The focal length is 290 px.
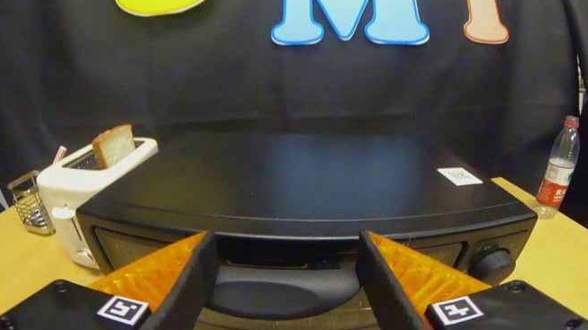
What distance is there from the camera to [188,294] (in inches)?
3.91

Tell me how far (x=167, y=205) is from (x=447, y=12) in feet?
2.33

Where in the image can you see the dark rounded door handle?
(282,289)

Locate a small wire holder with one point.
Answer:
[30, 203]

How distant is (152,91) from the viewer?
0.55 metres

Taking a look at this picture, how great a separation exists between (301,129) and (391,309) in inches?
21.00

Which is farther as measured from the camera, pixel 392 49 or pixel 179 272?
pixel 392 49

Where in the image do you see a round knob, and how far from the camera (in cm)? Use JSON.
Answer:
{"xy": [493, 263], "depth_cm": 15.1}

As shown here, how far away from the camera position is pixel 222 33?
51.8 cm

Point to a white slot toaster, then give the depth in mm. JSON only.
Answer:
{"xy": [87, 185], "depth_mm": 243}

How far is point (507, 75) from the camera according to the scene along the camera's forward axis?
0.59 m

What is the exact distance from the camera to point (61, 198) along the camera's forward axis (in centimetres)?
23.8

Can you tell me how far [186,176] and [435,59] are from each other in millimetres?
596

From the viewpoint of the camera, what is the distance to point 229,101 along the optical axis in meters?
0.57

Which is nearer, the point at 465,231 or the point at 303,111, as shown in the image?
the point at 465,231

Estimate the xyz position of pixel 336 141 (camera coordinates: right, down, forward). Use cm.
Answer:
(4.9, -3.0, 33.4)

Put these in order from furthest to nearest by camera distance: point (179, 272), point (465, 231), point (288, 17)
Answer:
point (288, 17)
point (465, 231)
point (179, 272)

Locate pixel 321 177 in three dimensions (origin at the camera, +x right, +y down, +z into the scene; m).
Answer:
(0.023, 0.012, 0.237)

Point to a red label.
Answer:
(553, 193)

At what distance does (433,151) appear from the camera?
0.958ft

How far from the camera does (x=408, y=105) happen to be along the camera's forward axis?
59.7 centimetres

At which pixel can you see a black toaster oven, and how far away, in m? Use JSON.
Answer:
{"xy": [304, 185], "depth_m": 0.222}

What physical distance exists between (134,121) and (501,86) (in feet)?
3.00
